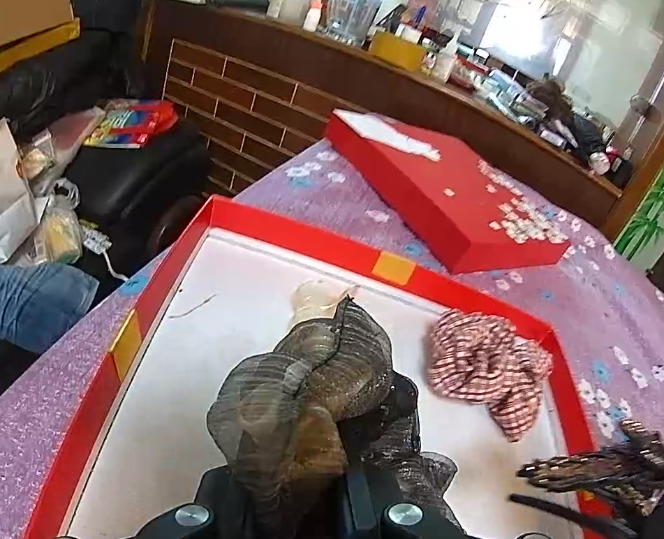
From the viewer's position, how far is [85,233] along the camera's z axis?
0.711 m

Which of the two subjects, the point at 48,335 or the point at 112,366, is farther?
the point at 48,335

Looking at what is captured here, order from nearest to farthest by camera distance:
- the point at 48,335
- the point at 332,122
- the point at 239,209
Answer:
1. the point at 239,209
2. the point at 332,122
3. the point at 48,335

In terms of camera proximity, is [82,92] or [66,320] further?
[82,92]

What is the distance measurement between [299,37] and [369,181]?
53.8 cm

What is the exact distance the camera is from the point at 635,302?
530mm

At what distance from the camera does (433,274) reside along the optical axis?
0.921ft

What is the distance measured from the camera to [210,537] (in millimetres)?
67

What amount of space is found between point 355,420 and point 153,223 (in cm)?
86.6

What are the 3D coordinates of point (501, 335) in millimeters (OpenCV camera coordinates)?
(104, 38, 244)

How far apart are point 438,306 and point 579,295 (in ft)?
0.893

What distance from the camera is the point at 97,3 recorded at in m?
0.805

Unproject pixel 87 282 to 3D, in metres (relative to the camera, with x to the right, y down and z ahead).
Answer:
(-0.412, 0.013, 0.643)

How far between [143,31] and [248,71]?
37.7cm

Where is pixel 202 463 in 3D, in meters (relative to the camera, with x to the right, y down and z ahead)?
(-0.051, 0.077, 0.153)

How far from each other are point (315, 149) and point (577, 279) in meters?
0.360

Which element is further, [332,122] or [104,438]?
[332,122]

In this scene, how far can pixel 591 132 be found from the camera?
0.765 meters

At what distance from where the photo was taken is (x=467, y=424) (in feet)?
0.728

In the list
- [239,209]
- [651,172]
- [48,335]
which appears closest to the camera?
[239,209]

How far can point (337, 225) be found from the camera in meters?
0.349

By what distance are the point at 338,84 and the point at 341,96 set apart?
27 mm

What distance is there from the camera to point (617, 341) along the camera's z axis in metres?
0.406
